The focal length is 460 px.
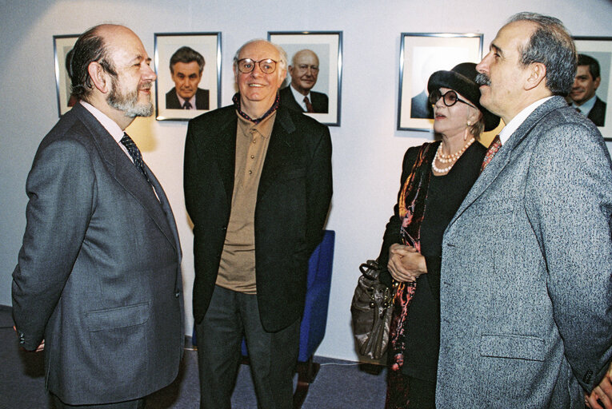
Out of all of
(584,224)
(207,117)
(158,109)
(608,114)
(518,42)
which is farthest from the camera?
(158,109)

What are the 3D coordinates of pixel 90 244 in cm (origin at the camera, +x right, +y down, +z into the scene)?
(-76, 14, 161)

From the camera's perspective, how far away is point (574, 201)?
126 centimetres

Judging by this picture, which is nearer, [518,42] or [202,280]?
[518,42]

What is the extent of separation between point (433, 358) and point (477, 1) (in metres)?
2.45

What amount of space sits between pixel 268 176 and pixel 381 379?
2.02m

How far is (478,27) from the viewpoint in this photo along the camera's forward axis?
3160 millimetres

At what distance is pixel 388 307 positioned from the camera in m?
2.30

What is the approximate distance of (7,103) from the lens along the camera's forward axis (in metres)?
4.25

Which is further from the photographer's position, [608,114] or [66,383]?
[608,114]

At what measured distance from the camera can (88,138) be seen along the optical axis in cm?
161

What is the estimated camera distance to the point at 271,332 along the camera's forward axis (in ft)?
7.32

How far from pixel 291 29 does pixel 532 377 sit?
9.55ft

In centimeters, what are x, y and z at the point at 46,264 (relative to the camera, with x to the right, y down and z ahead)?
(-86, 20, 151)

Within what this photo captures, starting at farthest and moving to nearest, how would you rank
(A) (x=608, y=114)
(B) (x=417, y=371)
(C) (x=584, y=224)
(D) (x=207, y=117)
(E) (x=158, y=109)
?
(E) (x=158, y=109)
(A) (x=608, y=114)
(D) (x=207, y=117)
(B) (x=417, y=371)
(C) (x=584, y=224)

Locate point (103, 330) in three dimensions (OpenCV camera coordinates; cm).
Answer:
(-71, 44, 161)

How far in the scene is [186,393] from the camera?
3119 mm

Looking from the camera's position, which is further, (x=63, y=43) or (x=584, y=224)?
(x=63, y=43)

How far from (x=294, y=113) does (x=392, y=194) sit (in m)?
1.29

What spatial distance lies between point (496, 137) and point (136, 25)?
10.6 feet

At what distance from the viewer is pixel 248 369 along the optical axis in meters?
3.49

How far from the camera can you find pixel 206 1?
11.9 feet

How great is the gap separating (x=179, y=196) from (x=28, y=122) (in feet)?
5.44
